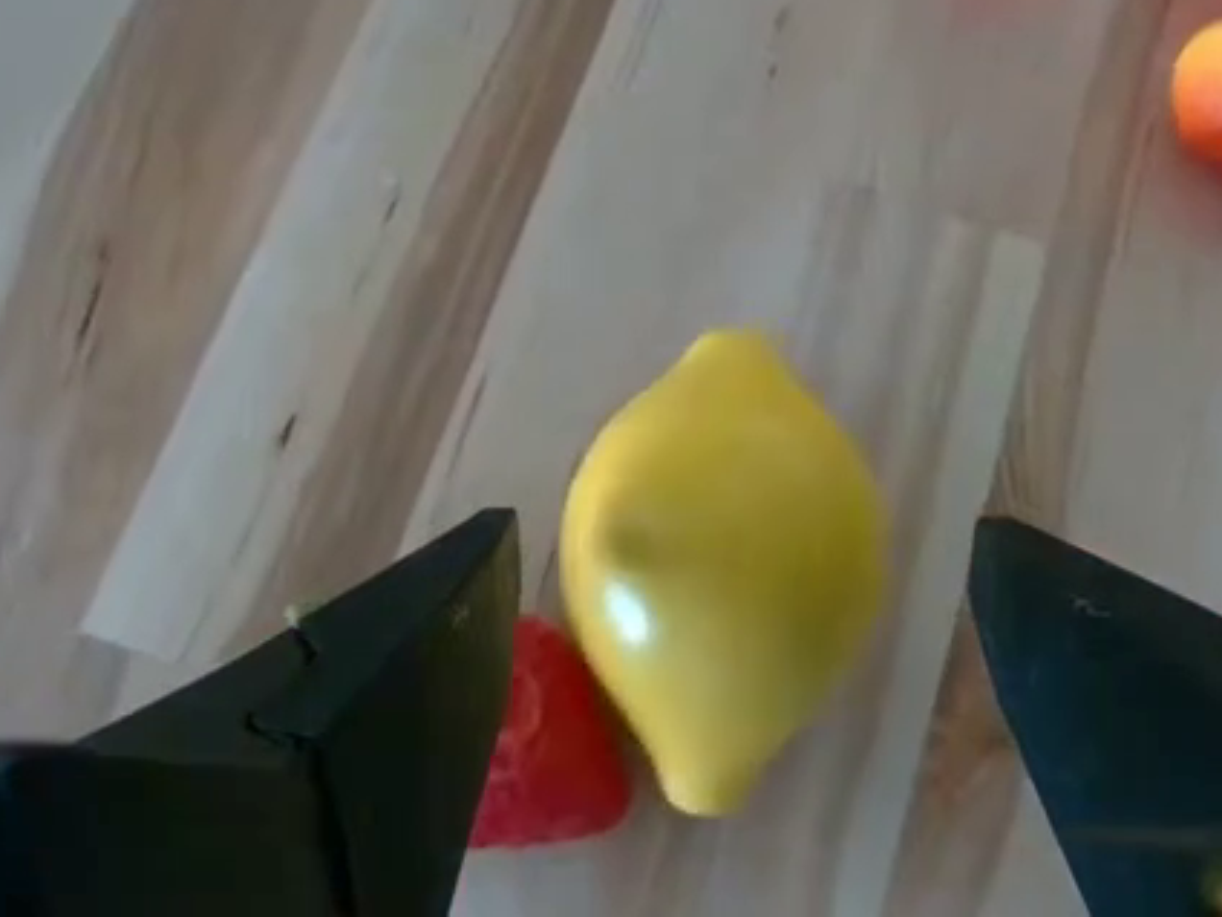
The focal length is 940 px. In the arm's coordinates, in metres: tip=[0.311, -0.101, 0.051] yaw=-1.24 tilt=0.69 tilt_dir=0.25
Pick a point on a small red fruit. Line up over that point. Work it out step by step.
Small red fruit: at (537, 762)
Going straight down, the gripper lands at: (743, 568)
Offset right in the picture ≈ -0.024 m
Offset up in the picture ≈ -0.021 m
Picture right, in the arm's axes = (cos(yaw), sin(yaw)) = (cos(-1.24), sin(-1.24)) = (0.325, -0.946)
Picture up, in the arm's axes = (-sin(yaw), cos(yaw)) = (0.946, 0.325)
Move = offset right · picture right + offset up · picture up = -0.024 · (0.325, -0.946) + (-0.021) · (0.946, 0.325) = (-0.028, 0.016) m
Target = tip + move = (0.311, -0.101) + (-0.028, 0.016) = (0.283, -0.085) m
Length of the move = √((-0.028)² + 0.016²) = 0.032 m
Already lined up (within 0.02 m)? 0.032 ≥ 0.02, so no
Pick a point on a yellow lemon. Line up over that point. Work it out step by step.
Yellow lemon: at (719, 563)
Going straight down, the gripper lands at: (743, 568)
Offset right in the picture ≈ -0.002 m
Offset up in the picture ≈ 0.001 m
Picture right, in the arm's axes = (cos(yaw), sin(yaw)) = (cos(-1.24), sin(-1.24)) = (0.325, -0.946)
Picture up, in the arm's axes = (-sin(yaw), cos(yaw)) = (0.946, 0.325)
Move = offset right · picture right + offset up · picture up = -0.002 · (0.325, -0.946) + 0.001 · (0.946, 0.325) = (0.000, 0.002) m
Target = tip + move = (0.311, -0.101) + (0.000, 0.002) = (0.311, -0.099) m
Length of the move = √(0.000² + 0.002²) = 0.002 m
Already lined up (within 0.02 m)? 0.002 < 0.02, so yes
